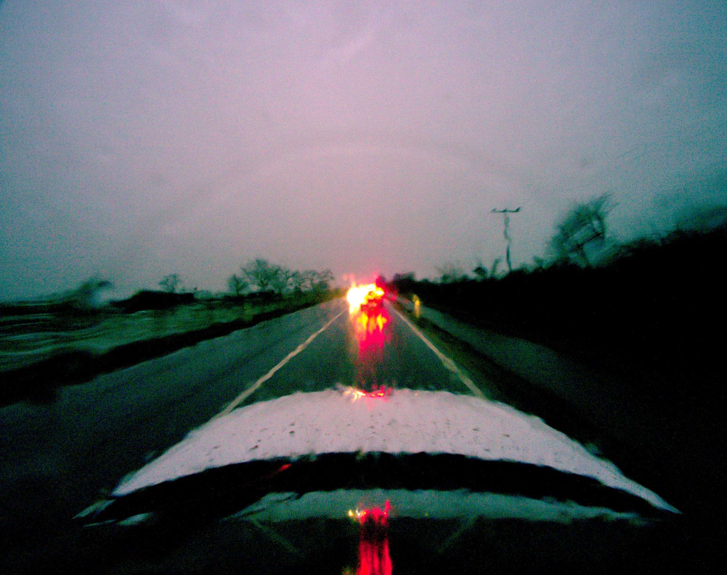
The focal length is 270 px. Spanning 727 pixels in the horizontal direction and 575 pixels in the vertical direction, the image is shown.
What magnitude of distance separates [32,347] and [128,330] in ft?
17.5

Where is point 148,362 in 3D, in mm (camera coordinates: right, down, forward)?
(-5161, 1778, 6380)

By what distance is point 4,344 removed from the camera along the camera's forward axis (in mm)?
15289

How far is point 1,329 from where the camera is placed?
22068 millimetres

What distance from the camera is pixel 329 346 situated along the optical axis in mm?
6922

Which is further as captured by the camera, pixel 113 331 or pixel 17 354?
pixel 113 331

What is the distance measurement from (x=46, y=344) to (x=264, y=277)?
4771 cm

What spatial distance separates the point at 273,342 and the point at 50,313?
54.0 metres

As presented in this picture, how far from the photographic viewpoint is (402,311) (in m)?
16.9

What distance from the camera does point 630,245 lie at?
697 cm

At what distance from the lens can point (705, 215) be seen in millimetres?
5338

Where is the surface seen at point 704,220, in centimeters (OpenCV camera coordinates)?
(672, -130, 545)

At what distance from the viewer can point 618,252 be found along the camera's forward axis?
25.4ft

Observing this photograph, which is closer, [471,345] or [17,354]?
[471,345]

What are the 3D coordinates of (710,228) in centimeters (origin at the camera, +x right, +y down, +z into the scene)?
(669, -111, 532)

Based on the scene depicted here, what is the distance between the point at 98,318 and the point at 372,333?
102ft

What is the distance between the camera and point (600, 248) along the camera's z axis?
309 inches

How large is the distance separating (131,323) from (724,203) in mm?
34068

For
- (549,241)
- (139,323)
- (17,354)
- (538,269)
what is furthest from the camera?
(538,269)

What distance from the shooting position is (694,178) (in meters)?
5.31

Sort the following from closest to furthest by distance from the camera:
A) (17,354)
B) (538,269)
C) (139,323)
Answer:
(17,354)
(139,323)
(538,269)

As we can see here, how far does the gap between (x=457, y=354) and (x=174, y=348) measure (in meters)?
8.23

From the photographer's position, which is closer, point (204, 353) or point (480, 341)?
point (204, 353)
